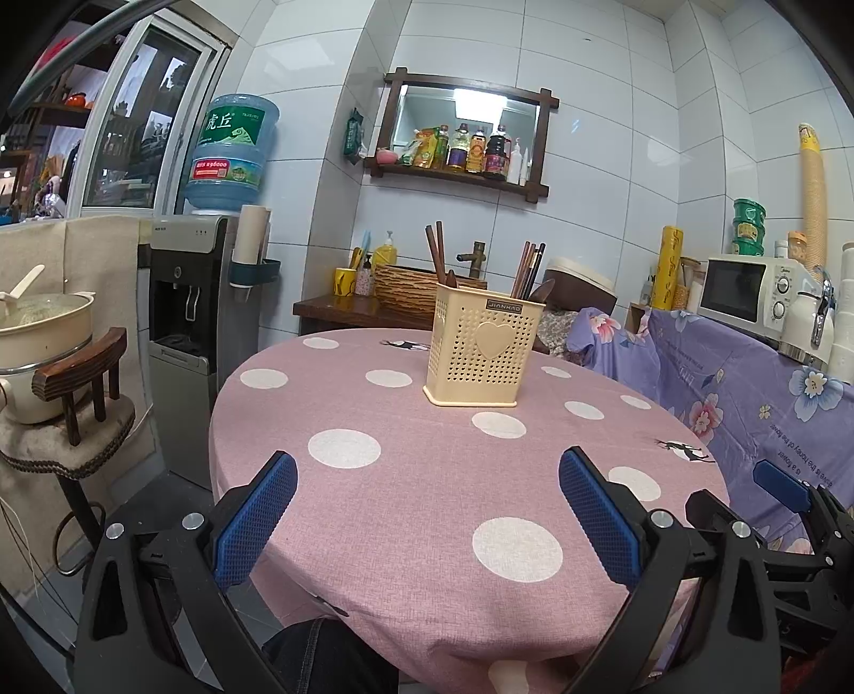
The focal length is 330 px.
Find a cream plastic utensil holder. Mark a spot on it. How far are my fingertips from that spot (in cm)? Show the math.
Where the fingertips would meet: pixel (427, 443), depth ≈ 13.1 cm
Cream plastic utensil holder: pixel (484, 333), depth ≈ 41.1 cm
Forward = object depth - fingertip depth = 41.1 - 13.1 = 28.0 cm
Right of the fingertips ≈ 7.3 cm
Down from the fingertips ≈ -6.6 cm
Total distance = sqrt(forward^2 + right^2 + down^2) = sqrt(28.0^2 + 7.3^2 + (-6.6)^2) = 29.7 cm
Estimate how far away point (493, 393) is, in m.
0.450
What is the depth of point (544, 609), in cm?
15.2
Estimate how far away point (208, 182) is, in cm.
69.0
